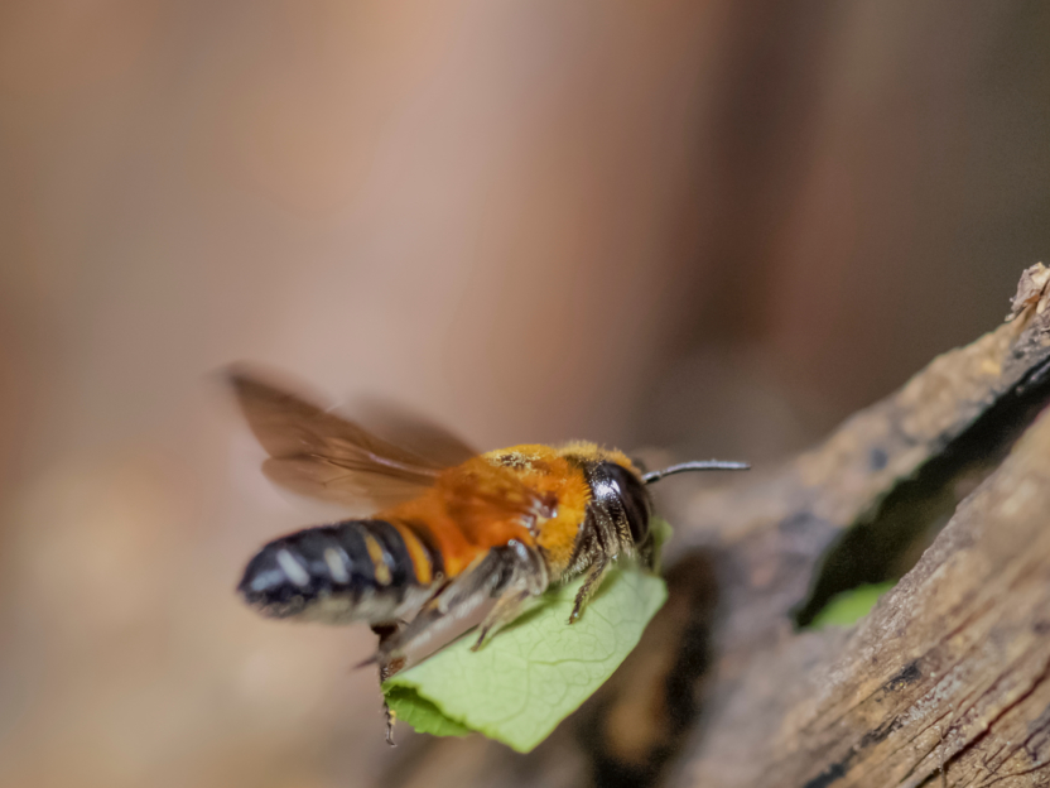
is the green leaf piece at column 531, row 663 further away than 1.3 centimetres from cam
Yes
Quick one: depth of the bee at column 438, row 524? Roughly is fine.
3 centimetres
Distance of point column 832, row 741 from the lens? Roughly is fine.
3 centimetres
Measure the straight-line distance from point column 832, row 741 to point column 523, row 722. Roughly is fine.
1 centimetre
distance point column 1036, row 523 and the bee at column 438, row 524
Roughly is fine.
2 centimetres
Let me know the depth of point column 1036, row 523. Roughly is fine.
2 centimetres
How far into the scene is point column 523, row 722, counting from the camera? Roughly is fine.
3 centimetres
